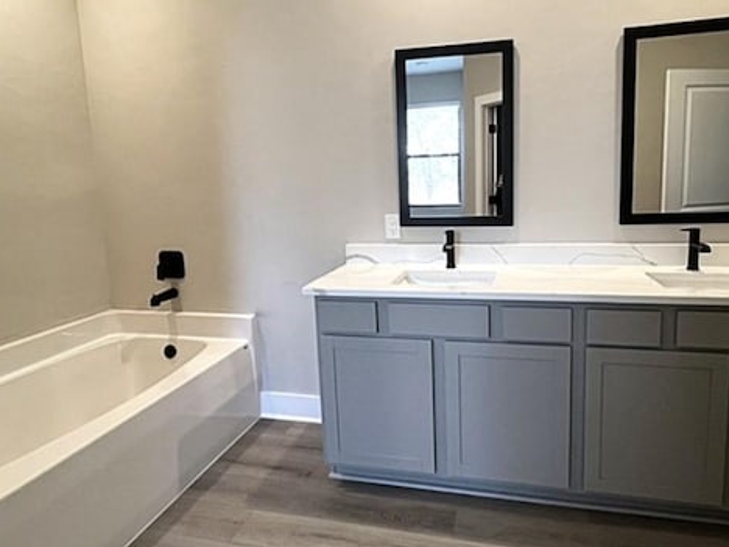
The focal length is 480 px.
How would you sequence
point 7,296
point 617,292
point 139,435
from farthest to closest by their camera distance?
point 7,296 → point 139,435 → point 617,292

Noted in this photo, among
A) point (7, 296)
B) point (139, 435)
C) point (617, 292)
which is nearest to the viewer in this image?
point (617, 292)

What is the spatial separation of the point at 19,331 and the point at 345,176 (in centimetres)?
174

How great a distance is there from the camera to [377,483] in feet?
7.23

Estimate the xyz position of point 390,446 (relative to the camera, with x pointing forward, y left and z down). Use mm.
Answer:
(2079, -116, 715)

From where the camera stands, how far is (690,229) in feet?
6.43

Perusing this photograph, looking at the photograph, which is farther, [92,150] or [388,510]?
[92,150]

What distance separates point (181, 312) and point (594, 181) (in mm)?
2330

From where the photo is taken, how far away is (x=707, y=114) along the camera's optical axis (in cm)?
188

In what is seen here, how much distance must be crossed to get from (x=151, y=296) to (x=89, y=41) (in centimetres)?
146

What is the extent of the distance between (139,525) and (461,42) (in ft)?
7.94

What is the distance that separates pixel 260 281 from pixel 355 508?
1.26 meters

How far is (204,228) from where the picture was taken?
276 centimetres

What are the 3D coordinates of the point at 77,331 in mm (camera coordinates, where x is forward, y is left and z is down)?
(2813, 1544, 300)

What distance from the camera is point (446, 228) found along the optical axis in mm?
2341

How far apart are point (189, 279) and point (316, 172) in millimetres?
996

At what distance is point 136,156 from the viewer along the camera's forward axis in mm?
2787

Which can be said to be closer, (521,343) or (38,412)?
(521,343)

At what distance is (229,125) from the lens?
2.58 metres

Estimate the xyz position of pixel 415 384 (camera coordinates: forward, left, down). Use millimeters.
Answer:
(1989, -213, 443)

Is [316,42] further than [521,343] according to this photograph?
Yes

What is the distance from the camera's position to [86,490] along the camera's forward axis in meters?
1.82

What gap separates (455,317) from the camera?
1881 millimetres
